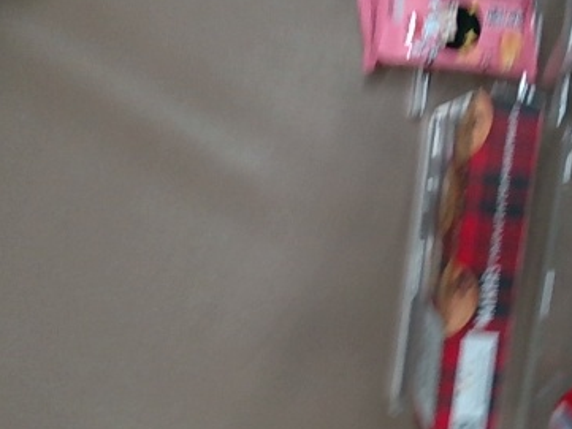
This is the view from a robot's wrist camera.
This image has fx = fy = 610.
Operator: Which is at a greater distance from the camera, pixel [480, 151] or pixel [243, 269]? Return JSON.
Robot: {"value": "pixel [243, 269]"}
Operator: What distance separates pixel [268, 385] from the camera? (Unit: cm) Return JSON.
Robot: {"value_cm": 50}
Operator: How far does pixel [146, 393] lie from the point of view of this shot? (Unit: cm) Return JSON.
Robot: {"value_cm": 51}
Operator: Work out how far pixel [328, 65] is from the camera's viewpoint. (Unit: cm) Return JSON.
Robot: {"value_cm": 47}
